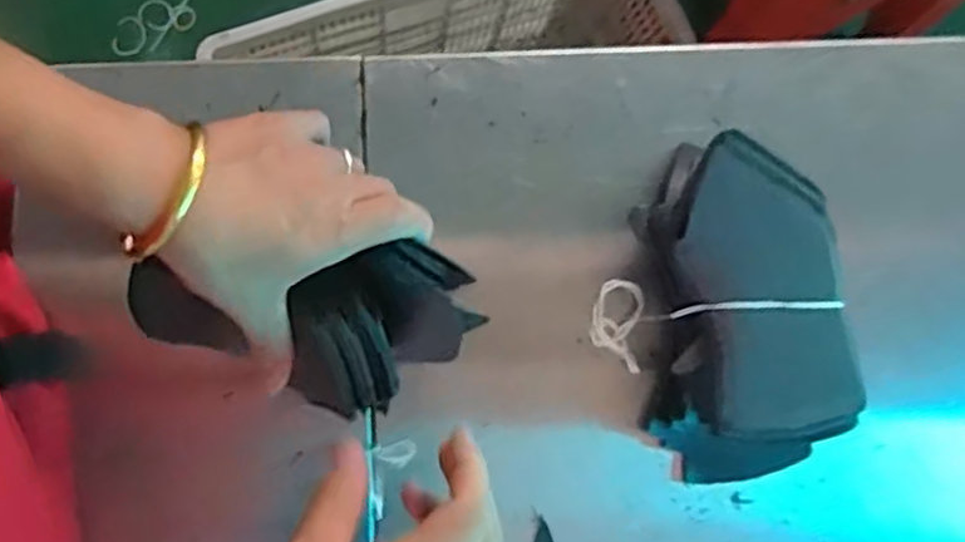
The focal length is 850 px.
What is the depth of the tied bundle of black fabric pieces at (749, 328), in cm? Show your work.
Edge pixels: (720, 132), (784, 469)
Actual size ≈ 18.2 cm
Size in the image = √((784 - 720)² + (469 - 132)²) = 343 px
Distance from the camera = focal length · actual size / size in the image = 850 · 18.2 / 343 = 45.1 cm
